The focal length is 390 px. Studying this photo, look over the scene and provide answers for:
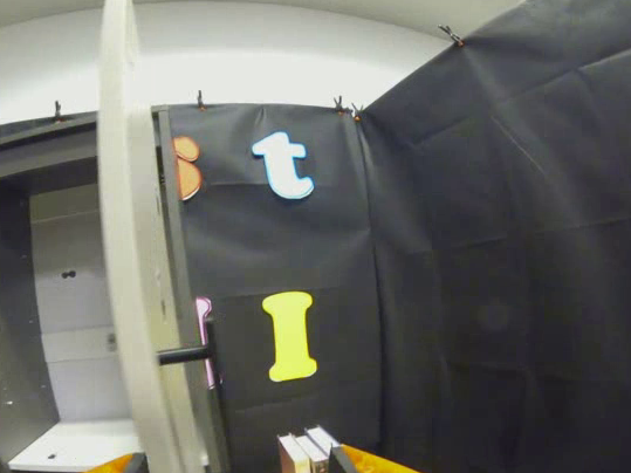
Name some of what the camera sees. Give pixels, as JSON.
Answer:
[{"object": "door", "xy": [138, 323]}, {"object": "black handle", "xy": [220, 395]}]

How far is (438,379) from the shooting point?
3.106 ft

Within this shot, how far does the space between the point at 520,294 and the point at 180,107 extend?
1168 millimetres

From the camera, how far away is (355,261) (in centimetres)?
119.4

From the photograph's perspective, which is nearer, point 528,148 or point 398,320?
point 528,148

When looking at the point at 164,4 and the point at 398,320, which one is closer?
the point at 398,320

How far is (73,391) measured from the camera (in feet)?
1.97

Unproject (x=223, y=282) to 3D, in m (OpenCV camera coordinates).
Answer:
(-0.258, 0.146, 1.022)

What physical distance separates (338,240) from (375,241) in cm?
13.3

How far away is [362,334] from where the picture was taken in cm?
113.0

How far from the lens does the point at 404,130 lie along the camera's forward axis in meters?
1.15

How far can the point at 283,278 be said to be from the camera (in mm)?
1092

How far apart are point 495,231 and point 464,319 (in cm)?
26.4

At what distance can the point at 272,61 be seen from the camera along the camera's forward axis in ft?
4.70

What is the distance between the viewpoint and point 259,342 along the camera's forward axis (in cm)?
101.2

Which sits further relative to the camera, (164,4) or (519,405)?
(164,4)

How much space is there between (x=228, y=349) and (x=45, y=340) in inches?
19.86

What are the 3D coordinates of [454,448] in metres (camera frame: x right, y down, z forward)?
(0.424, 0.623, 0.833)
